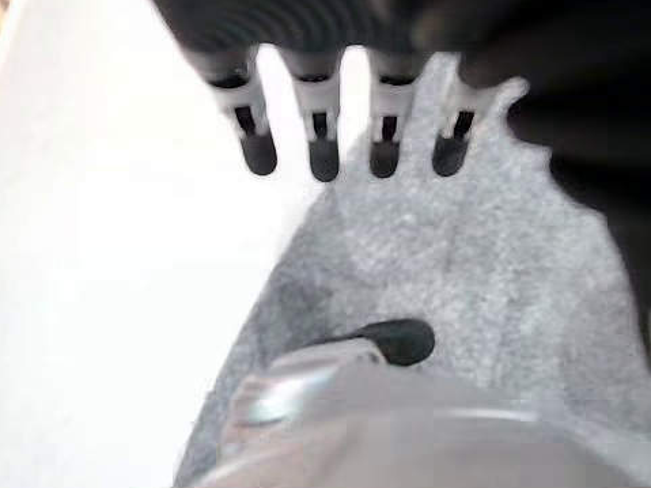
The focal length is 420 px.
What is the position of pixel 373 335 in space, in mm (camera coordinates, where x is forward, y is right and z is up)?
(614, 70, -133)

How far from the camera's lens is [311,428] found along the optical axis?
0.529ft

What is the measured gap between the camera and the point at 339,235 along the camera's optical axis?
2.229 ft

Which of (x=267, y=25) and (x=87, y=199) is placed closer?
(x=267, y=25)

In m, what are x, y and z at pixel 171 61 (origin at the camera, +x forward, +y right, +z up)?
(0.772, -0.257, 0.306)

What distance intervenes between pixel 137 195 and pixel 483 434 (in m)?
0.702

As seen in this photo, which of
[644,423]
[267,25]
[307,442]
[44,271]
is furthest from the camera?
[44,271]

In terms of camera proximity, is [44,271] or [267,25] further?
[44,271]

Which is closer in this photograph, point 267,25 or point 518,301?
point 267,25

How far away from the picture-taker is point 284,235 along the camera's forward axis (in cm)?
69.3

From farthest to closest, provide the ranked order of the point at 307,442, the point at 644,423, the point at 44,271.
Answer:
1. the point at 44,271
2. the point at 644,423
3. the point at 307,442

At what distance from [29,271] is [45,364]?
5.96 inches

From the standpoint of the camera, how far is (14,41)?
80.5cm

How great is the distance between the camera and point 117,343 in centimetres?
68.4

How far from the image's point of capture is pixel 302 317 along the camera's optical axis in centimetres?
66.1

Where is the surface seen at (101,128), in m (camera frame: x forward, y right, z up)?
(0.758, -0.369, 0.189)

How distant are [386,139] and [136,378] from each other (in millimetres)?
669

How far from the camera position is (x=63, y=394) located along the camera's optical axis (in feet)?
2.212

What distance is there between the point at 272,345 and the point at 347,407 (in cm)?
48.6

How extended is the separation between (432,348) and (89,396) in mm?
528

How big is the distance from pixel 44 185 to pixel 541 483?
0.834 metres

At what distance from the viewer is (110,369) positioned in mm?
677

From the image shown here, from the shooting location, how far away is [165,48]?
77.8 cm
